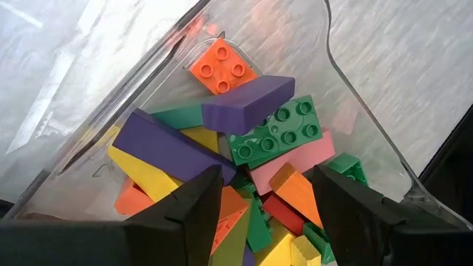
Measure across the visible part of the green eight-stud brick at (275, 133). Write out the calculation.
Real span: about 6.6 cm
Opposite edges: (231, 154), (316, 114)
Span in pixels = sqrt((316 - 231)^2 + (154 - 114)^2) = 94 px
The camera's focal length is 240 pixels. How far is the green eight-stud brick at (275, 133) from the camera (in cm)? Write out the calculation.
Depth = focal length * real span / span in pixels = 240 * 6.6 / 94 = 16.9 cm
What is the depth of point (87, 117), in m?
0.176
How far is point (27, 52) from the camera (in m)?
0.156
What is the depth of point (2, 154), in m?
0.167
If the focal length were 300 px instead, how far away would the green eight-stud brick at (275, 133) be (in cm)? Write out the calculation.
Depth = focal length * real span / span in pixels = 300 * 6.6 / 94 = 21.1 cm
